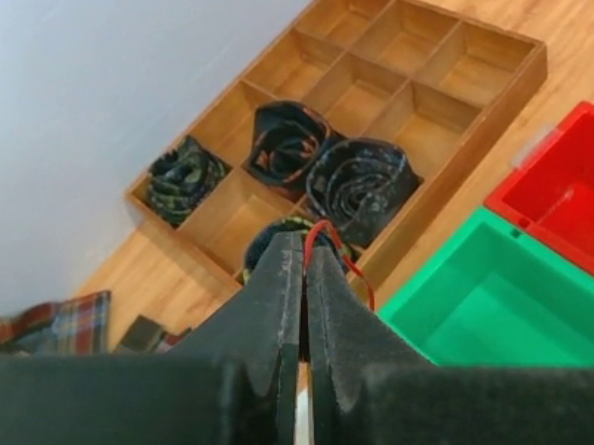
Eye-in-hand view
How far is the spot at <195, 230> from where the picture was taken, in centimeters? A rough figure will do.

60cm

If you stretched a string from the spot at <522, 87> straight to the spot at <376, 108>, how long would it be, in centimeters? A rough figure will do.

14cm

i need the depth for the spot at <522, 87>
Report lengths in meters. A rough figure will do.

0.57m

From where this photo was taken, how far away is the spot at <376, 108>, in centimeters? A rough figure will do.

64cm

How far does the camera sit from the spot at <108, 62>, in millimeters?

568mm

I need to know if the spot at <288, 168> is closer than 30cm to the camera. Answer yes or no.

No

